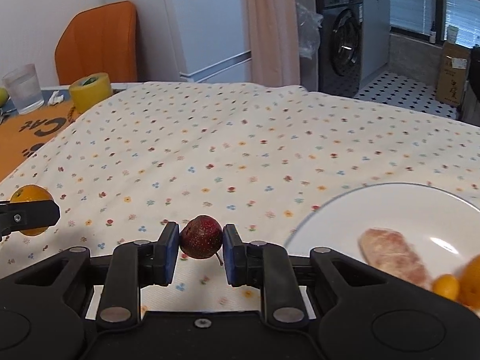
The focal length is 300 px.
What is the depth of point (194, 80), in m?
1.028
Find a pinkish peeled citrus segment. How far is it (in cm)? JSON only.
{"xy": [396, 258], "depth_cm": 16.8}
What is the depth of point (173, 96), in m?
0.497
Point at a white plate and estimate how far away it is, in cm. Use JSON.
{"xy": [392, 211], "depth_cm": 19.6}
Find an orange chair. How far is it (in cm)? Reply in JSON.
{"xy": [99, 40], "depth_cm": 107.6}
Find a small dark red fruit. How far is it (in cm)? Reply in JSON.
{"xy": [201, 236], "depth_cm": 12.9}
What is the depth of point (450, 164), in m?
0.255
